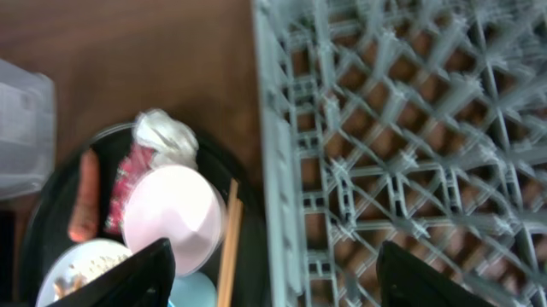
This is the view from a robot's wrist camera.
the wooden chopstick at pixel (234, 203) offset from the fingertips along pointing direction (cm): 20
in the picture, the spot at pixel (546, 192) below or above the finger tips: above
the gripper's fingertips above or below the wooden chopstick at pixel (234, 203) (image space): below
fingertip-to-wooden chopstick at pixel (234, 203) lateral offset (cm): left 4
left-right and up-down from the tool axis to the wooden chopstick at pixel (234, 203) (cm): left 4; down 12
